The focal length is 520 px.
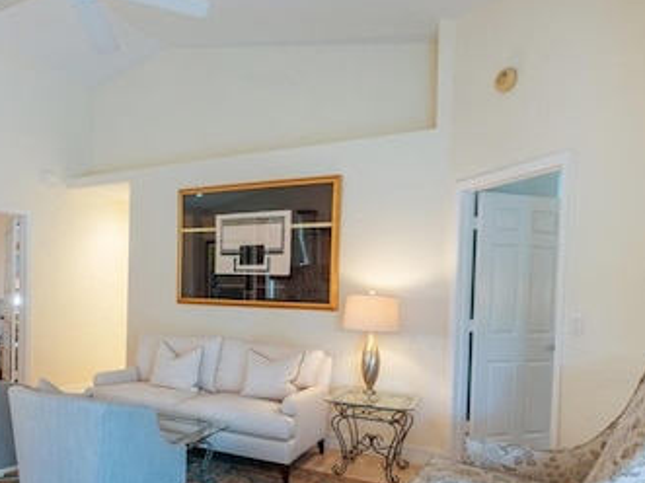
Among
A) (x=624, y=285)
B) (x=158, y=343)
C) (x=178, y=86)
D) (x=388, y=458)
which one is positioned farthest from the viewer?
(x=178, y=86)

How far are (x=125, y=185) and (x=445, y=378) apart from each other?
378 cm

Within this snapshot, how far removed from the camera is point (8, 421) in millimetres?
2529

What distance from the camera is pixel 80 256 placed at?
5.79m

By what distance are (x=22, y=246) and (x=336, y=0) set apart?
3899 mm

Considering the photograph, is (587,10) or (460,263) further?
(460,263)

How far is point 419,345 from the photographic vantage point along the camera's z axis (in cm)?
423

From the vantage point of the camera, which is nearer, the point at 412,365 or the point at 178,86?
the point at 412,365

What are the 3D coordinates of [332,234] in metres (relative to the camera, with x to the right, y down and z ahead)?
(0.03, -0.04, 4.52)

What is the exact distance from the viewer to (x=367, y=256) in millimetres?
4446

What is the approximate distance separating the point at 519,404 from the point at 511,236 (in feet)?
4.29

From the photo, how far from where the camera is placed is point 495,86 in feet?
12.9

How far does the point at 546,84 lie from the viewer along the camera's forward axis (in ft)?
11.6

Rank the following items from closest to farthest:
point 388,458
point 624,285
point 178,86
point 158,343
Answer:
point 624,285, point 388,458, point 158,343, point 178,86

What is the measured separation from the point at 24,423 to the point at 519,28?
373 cm

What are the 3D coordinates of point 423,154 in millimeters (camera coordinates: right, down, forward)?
(717, -652, 4356)

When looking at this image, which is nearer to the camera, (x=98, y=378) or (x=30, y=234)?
(x=98, y=378)

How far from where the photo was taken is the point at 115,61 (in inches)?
222

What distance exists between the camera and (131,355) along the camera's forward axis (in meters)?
5.21

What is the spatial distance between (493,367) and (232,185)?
8.78ft

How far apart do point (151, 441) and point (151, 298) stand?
3.08m

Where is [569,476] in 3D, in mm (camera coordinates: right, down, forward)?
(1056, 1056, 2530)

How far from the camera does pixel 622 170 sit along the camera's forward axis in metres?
3.10
